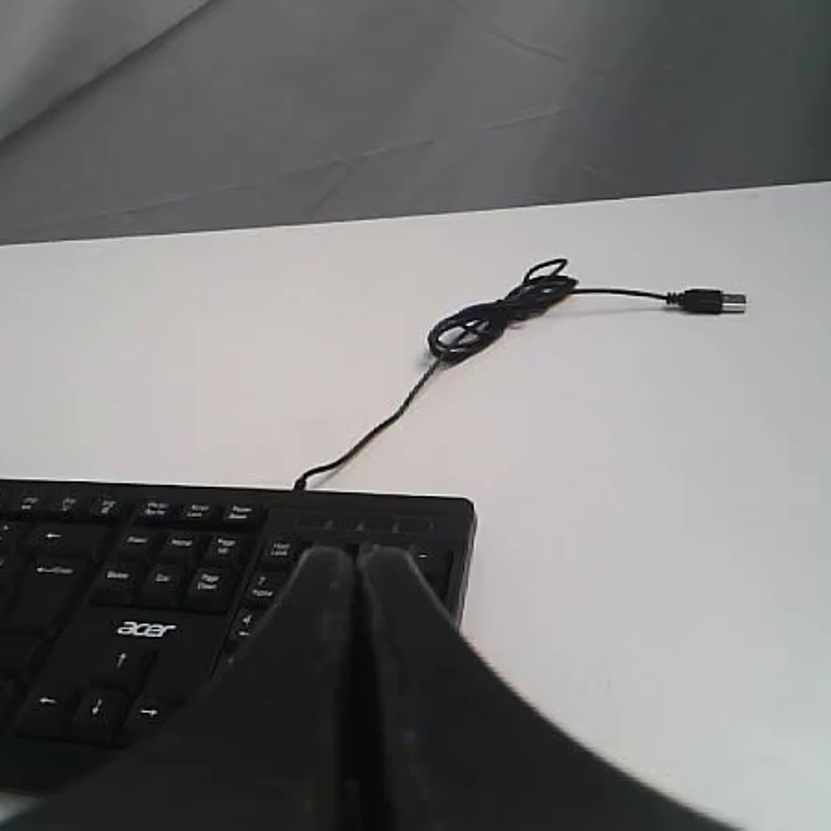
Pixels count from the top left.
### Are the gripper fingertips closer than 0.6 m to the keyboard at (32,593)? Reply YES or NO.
YES.

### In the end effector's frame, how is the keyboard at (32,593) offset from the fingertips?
0.124 m left / 0.126 m down / 0.220 m forward.

